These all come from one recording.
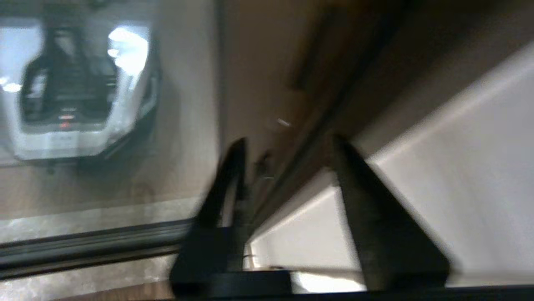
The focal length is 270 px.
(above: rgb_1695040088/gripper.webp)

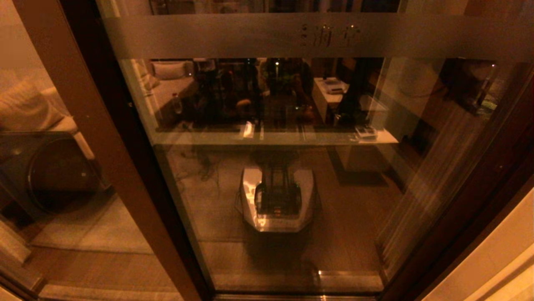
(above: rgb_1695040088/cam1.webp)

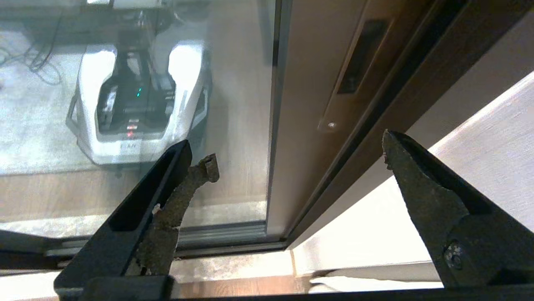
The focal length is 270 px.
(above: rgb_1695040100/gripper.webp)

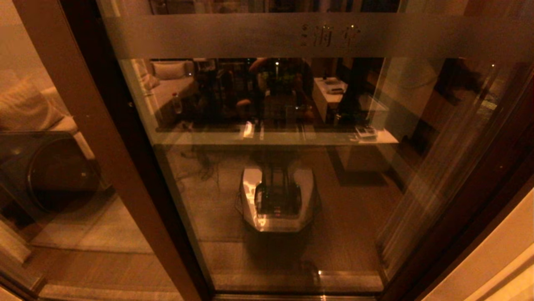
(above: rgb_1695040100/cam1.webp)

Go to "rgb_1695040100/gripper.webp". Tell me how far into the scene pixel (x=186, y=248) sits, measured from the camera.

1065 millimeters

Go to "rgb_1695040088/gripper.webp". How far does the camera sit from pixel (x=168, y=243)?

990 millimeters

